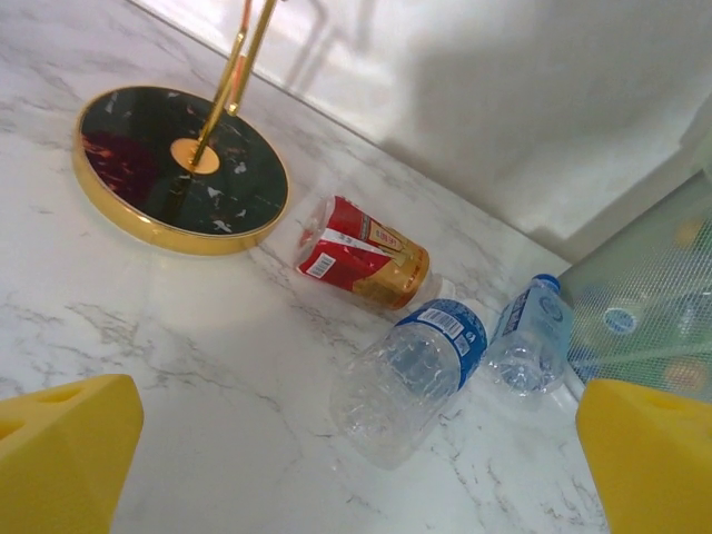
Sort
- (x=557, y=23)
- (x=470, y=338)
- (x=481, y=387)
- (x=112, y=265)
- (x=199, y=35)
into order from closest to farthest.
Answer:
1. (x=112, y=265)
2. (x=470, y=338)
3. (x=481, y=387)
4. (x=557, y=23)
5. (x=199, y=35)

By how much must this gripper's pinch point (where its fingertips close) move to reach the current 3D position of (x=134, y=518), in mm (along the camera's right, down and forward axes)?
(-102, 87, 103)

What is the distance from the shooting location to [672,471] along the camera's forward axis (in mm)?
69

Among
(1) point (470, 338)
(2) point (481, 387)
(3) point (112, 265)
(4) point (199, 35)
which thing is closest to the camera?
(3) point (112, 265)

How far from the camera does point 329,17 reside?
0.431 meters

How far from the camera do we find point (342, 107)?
0.502 metres

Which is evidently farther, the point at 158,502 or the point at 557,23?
the point at 557,23

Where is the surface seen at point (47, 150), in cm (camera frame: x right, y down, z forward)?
(-20.1, -7.5, 28.2)

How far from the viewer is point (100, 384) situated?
8.5 centimetres

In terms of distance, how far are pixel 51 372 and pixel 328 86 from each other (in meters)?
0.390

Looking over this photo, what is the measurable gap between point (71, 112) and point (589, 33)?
1.523ft

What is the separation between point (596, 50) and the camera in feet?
1.426

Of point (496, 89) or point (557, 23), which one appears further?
point (496, 89)

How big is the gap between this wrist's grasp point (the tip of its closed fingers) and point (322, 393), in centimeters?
20.3

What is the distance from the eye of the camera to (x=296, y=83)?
0.486 metres

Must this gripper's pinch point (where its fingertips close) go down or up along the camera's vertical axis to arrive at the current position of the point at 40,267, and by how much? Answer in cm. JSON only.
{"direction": "up", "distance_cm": 2.8}

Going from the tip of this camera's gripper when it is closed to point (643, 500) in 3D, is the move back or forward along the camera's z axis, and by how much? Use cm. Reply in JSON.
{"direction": "back", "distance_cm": 2.0}

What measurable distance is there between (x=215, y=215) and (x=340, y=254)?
3.61 inches

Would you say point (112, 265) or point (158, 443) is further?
point (112, 265)

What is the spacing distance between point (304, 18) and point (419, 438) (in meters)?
0.404

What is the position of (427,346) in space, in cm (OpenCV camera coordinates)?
(4.8, 5.3, 28.5)

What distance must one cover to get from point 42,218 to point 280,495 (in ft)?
0.695

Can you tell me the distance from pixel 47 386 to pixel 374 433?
0.191 metres

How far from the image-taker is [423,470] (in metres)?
0.298

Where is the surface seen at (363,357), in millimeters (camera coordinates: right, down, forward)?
(6, 69, 325)

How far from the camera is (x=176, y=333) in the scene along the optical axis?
26.0cm

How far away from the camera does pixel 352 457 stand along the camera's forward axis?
0.275m
